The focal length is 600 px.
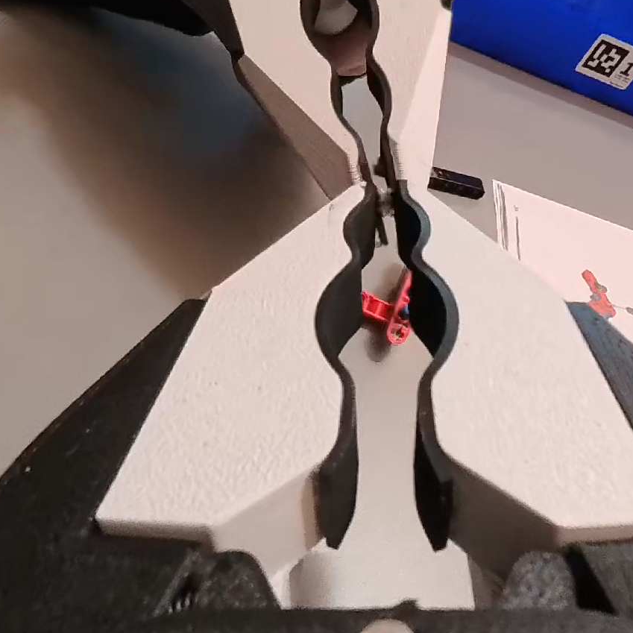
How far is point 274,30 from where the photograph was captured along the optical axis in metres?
0.16

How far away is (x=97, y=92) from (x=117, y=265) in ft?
0.29

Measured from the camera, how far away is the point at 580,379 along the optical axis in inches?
3.10

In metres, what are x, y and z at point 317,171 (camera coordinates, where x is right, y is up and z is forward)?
(0.002, 0.042, 0.163)

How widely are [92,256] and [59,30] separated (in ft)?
0.41

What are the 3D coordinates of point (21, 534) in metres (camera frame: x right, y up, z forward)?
(-0.030, -0.021, 0.070)

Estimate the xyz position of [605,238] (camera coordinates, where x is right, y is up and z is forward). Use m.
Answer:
(0.154, 0.043, 0.298)

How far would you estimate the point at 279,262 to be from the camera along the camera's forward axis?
0.341 ft

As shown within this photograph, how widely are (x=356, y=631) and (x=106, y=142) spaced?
0.22 meters

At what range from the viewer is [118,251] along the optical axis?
0.21 meters

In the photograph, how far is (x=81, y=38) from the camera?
0.26 m

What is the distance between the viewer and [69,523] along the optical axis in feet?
0.23

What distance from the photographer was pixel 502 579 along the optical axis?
0.08 meters

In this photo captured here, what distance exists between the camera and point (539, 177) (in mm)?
310

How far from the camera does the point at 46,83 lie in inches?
9.48
